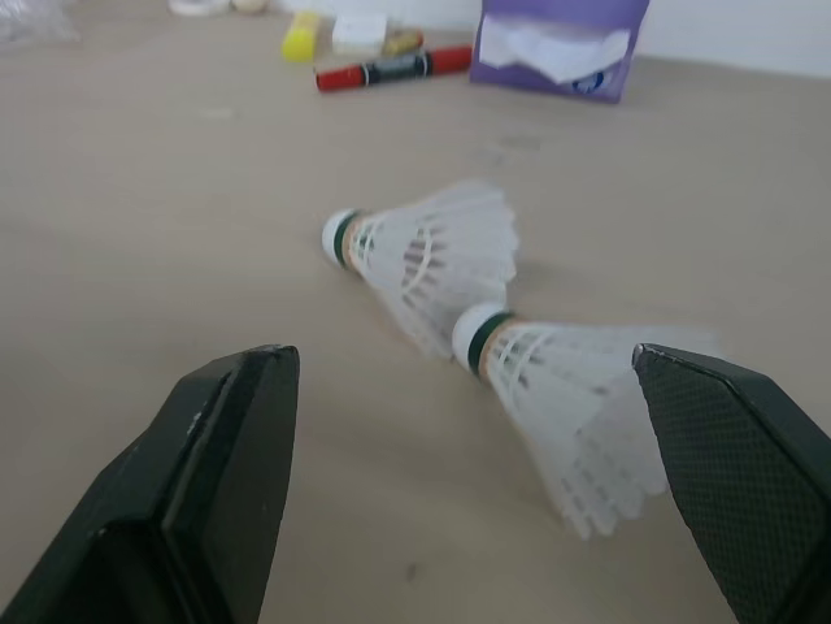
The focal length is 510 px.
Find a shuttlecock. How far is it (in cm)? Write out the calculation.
Position in the image: (434, 256)
Endpoints: (379, 298), (491, 186)
Apparent size = √((491 − 379)² + (298 − 186)²) = 158 px
Physical size ≈ 6.1 cm
Distance from the camera = focal length × physical size / apparent size = 510 × 6.1 / 158 = 19.7 cm
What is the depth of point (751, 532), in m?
0.067
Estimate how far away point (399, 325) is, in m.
0.199
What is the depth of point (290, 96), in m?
0.383
